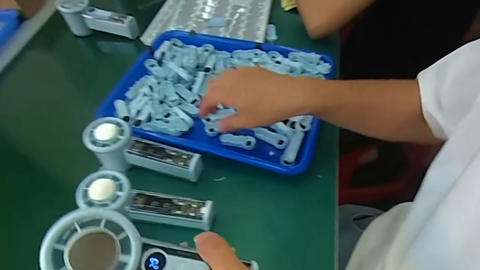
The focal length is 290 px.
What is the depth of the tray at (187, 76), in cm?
49.0
